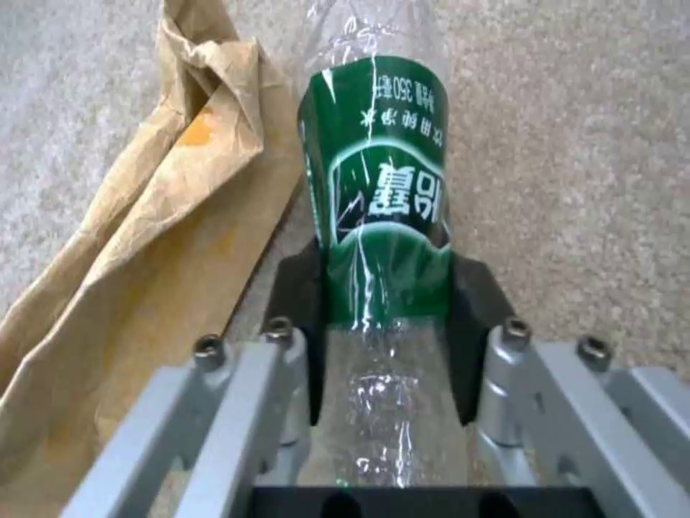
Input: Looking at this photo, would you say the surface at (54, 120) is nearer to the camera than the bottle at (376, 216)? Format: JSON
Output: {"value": false}
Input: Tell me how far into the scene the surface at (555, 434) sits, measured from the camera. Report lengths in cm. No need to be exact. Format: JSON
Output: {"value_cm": 7}
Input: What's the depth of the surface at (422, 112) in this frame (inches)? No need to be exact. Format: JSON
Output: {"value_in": 4}
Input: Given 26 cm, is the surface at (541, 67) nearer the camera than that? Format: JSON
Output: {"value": true}
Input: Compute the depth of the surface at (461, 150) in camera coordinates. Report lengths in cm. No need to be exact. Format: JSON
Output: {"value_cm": 18}
